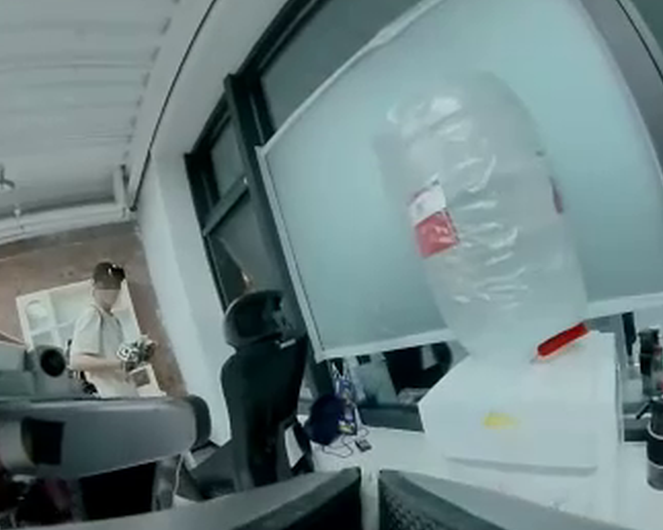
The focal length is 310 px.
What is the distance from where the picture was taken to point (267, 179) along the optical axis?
1.794 meters

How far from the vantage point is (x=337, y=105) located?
1.344 m

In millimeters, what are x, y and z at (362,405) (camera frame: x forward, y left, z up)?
(1506, -153, -734)

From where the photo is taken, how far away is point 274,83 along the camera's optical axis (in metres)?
1.789

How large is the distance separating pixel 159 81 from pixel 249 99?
2.258 ft

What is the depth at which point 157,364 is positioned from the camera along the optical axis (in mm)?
2863

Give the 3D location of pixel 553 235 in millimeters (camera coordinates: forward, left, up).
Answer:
(353, -288, 50)

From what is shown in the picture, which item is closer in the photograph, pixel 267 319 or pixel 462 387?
pixel 462 387

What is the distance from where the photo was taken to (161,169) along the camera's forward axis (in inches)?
97.32

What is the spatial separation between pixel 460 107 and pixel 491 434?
463 millimetres

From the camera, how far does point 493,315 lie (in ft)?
1.262

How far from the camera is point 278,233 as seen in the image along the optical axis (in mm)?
1764

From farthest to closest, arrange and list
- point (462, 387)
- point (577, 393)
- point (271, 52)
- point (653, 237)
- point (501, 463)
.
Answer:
point (271, 52) > point (653, 237) > point (462, 387) > point (501, 463) > point (577, 393)

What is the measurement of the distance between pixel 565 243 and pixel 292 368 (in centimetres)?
101.2

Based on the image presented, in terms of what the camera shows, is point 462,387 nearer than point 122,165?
Yes

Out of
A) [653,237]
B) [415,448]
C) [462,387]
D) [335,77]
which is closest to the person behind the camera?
[462,387]

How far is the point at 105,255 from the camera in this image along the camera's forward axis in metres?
2.927

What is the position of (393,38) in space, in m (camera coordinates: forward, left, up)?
(1.090, -0.210, 0.882)

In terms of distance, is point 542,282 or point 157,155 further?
point 157,155

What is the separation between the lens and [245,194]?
1.939 meters

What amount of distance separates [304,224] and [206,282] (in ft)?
3.884

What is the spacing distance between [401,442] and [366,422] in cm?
29.8

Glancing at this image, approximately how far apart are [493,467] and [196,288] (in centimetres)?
236.2
